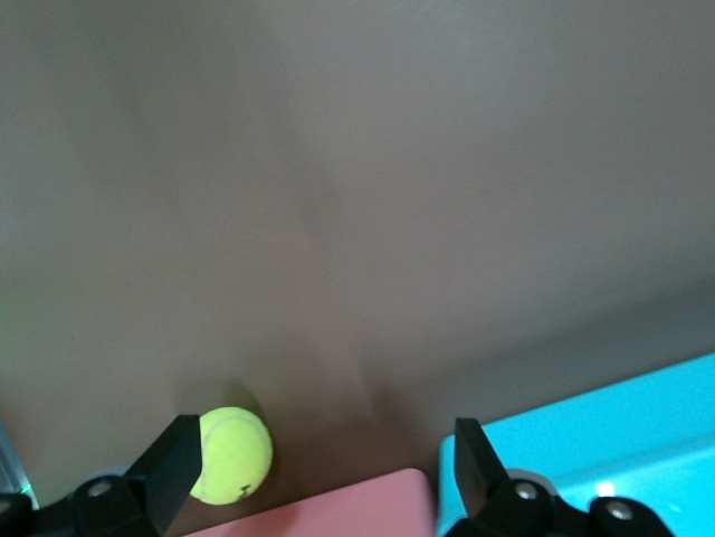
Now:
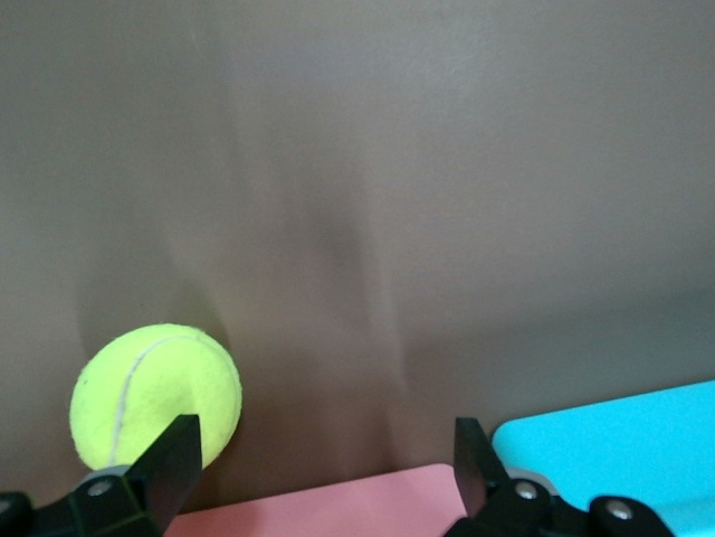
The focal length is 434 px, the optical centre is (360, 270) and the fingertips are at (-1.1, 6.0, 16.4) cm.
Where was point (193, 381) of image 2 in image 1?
[237, 445]
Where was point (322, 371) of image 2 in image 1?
[322, 418]
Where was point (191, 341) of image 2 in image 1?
[234, 419]
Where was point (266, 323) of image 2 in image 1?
[280, 394]
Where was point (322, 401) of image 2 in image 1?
[324, 436]
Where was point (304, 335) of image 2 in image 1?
[305, 398]
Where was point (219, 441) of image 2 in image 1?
[260, 475]
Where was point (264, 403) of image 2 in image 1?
[287, 444]
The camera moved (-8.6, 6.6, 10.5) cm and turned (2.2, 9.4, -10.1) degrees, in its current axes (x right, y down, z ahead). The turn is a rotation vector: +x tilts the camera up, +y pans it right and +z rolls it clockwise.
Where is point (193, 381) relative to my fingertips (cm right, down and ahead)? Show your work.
Same point in image 1: (237, 445)
Lens distortion: small
Without the rotation = (237, 445) rotated by (-2.2, -9.4, 10.1) degrees = (119, 445)
Shift in x = 119 - 193 = -74 px
Pixels from centre = 119 - 360 = -241 px
Depth = (focal length * move right - pixels from centre * move ahead) / shift = (434 * (-8.6) - (-241) * 10.5) / (-74) = (-3732.4 - (-2530.5)) / (-74) = -1201.9 / (-74) = 16.2 cm
Right of the camera = (x - centre x) * depth / focal length = (193 - 360) * 16.2 / 434 = -6.2 cm
Down from the camera = (y - centre y) * depth / focal length = (381 - 270) * 16.2 / 434 = 4.1 cm
Offset = (right, down, depth) - fingertips = (-6.2, 4.1, 16.2) - (-1.1, 6.0, 16.4) = (-5.1, -1.9, -0.2) cm
If I closed now, would that point be between the fingertips? no
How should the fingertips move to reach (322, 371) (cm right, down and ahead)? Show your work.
Same point in image 1: (322, 418)
Lens distortion: small
Without the rotation = (322, 418) rotated by (-2.2, -9.4, 10.1) degrees = (219, 426)
Shift in x = 219 - 322 = -103 px
Pixels from centre = 219 - 360 = -141 px
Depth = (focal length * move right - pixels from centre * move ahead) / shift = (434 * (-8.6) - (-141) * 10.5) / (-103) = (-3732.4 - (-1480.5)) / (-103) = -2251.9 / (-103) = 21.9 cm
Right of the camera = (x - centre x) * depth / focal length = (322 - 360) * 21.9 / 434 = -1.9 cm
Down from the camera = (y - centre y) * depth / focal length = (371 - 270) * 21.9 / 434 = 5.1 cm
Offset = (right, down, depth) - fingertips = (-1.9, 5.1, 21.9) - (-1.1, 6.0, 16.4) = (-0.8, -0.9, 5.5) cm
If I closed now, would that point be between the fingertips? no
